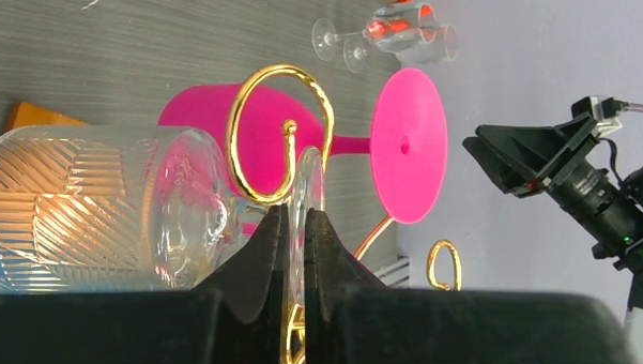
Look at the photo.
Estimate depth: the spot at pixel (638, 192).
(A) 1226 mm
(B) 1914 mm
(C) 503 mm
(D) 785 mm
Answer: (C) 503 mm
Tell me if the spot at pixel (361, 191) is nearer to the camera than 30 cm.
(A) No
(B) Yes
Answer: (A) No
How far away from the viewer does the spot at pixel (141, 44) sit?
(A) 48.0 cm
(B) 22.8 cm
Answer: (A) 48.0 cm
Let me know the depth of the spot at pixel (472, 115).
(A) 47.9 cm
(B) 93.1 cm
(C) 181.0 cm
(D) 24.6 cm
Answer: (B) 93.1 cm
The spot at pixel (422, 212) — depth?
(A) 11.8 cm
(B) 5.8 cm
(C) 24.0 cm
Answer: (C) 24.0 cm
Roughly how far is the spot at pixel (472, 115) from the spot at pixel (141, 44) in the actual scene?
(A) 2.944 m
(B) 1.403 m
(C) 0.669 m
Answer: (C) 0.669 m
